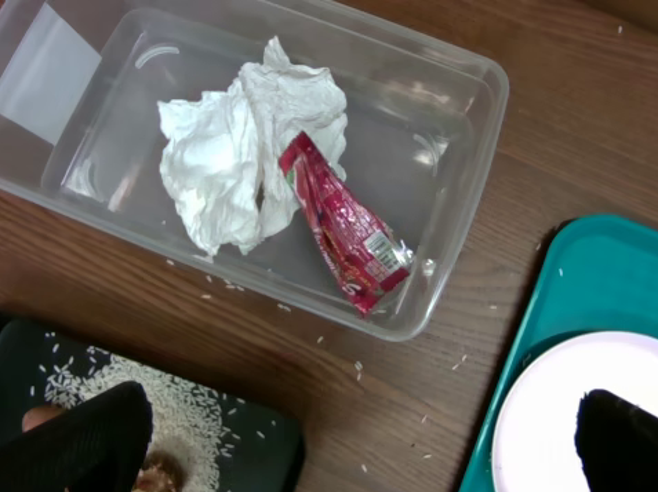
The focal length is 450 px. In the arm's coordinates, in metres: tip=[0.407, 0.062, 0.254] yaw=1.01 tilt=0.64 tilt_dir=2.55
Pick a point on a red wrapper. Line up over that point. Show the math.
Red wrapper: at (366, 257)
Spot straight below the gripper: (355, 354)
Gap right in the picture ~ 0.007 m
Gap up in the picture ~ 0.074 m
Picture right, in the arm's axes = (cos(yaw), sin(yaw)) = (cos(1.01), sin(1.01)) = (0.532, 0.847)
Picture up, in the arm's axes = (-sin(yaw), cos(yaw)) = (-0.847, 0.532)
Move = gap right * picture right + gap up * picture up = 0.007 * (0.532, 0.847) + 0.074 * (-0.847, 0.532) = (-0.059, 0.045) m
Goal = tip + move = (0.407, 0.062) + (-0.059, 0.045) = (0.348, 0.107) m
Length of the move = sqrt((-0.059)**2 + 0.045**2) = 0.074 m
Already lined up (within 0.02 m)? 0.074 >= 0.02, so no
